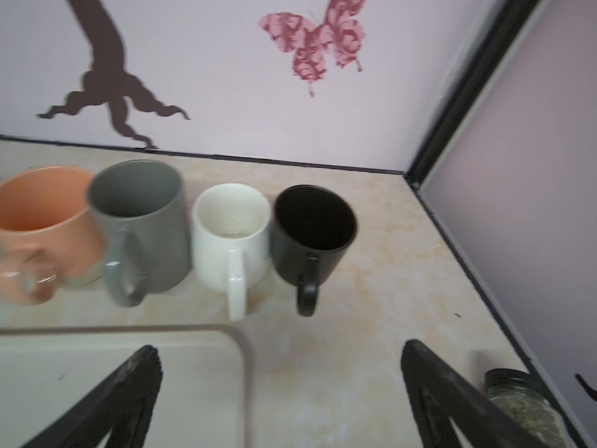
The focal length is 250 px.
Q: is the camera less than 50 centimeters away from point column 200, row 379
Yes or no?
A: yes
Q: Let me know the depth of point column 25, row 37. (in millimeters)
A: about 333 millimeters
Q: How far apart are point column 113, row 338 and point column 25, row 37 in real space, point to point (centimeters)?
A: about 44.6 centimeters
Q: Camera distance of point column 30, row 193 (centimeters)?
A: about 23.2 centimeters
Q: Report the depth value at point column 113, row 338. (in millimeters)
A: about 230 millimeters
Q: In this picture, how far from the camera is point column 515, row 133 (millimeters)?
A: about 398 millimeters
